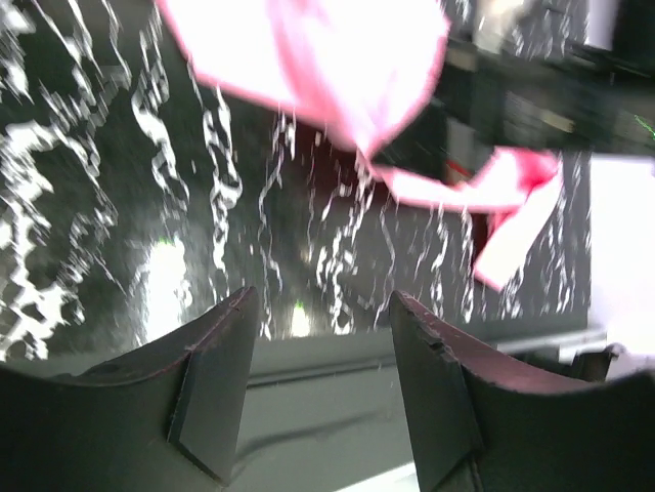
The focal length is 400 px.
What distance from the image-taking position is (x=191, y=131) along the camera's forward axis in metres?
0.332

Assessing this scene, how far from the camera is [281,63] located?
38.0 cm

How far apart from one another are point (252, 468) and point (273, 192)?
0.824ft

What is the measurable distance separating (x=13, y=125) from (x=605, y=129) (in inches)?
14.41

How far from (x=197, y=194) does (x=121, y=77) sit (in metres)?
0.103

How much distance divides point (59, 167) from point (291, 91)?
0.209m

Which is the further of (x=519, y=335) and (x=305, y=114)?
(x=519, y=335)

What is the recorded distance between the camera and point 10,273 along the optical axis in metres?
0.262

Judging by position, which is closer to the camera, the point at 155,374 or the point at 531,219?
the point at 155,374

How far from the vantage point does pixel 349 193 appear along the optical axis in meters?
0.426

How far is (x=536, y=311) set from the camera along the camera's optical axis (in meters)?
0.642

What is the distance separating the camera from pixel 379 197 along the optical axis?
45.0 cm

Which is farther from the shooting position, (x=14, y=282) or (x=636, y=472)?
(x=14, y=282)

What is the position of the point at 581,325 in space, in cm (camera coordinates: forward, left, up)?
(73.4, -47.0, -14.1)

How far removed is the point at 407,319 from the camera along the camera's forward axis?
0.125m

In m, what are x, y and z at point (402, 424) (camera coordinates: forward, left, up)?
(0.461, -0.085, -0.203)

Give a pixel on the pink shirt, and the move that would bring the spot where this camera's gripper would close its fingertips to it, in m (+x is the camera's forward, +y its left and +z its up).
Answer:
(306, 51), offset (0.241, 0.020, 0.214)

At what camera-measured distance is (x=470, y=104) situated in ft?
0.823
